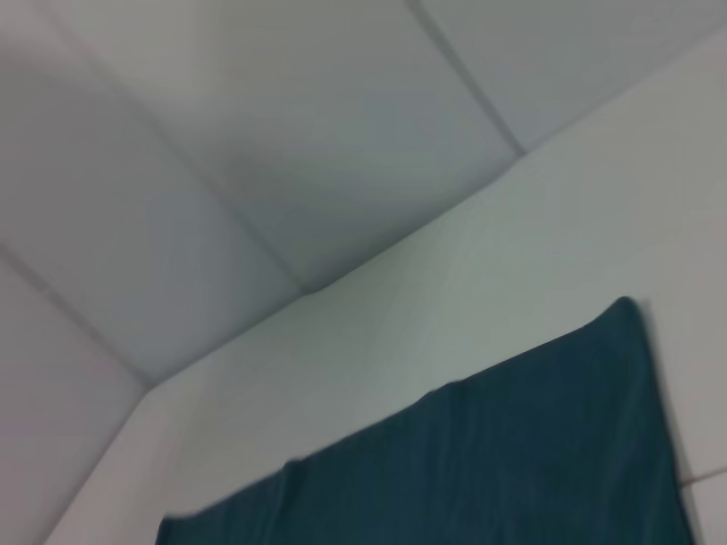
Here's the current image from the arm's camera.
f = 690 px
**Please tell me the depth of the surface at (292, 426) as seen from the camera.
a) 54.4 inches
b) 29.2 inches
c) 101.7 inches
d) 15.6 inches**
b) 29.2 inches

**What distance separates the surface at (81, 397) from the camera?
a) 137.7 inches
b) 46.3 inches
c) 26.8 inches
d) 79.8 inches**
b) 46.3 inches

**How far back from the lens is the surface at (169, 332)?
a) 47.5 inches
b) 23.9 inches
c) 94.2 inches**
a) 47.5 inches

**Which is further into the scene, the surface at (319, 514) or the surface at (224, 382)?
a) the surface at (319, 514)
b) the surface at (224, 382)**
b) the surface at (224, 382)

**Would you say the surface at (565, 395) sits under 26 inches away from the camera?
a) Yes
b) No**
a) Yes

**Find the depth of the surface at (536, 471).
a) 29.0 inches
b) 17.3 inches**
b) 17.3 inches

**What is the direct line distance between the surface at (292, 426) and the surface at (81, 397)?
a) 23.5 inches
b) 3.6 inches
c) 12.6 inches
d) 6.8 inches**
a) 23.5 inches

